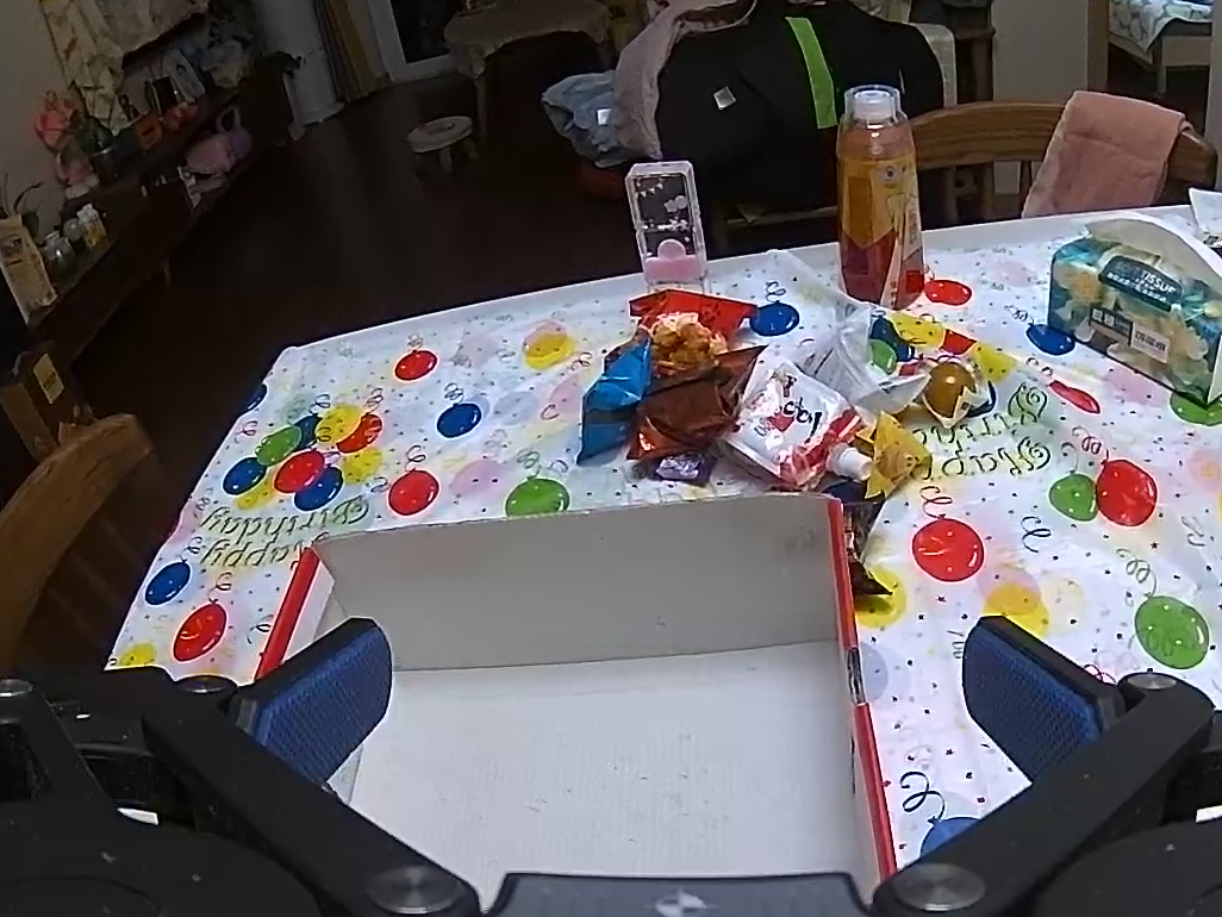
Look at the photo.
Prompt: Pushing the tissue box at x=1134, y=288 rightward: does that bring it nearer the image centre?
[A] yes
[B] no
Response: B

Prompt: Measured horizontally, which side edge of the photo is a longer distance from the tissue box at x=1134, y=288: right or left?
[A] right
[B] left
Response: B

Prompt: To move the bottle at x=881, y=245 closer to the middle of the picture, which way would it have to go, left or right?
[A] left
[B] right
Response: A

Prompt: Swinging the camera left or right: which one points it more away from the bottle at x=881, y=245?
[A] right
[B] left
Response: B

